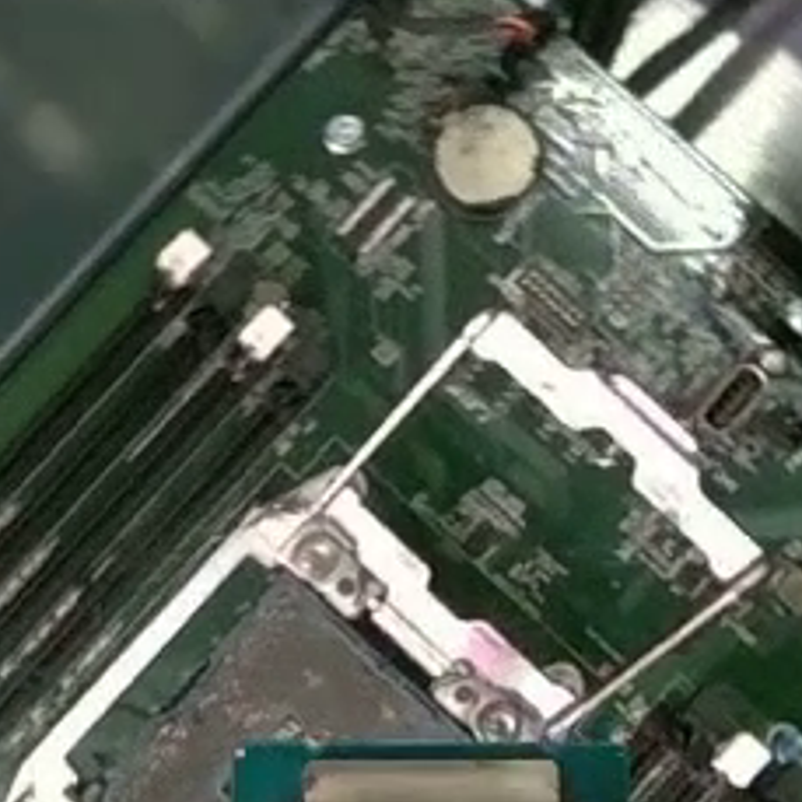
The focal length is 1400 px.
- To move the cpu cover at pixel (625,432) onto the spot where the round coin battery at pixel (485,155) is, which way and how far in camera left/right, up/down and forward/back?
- left 2.7cm / up 5.3cm / back 0.1cm
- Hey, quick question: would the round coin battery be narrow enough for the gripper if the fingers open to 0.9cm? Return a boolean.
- false
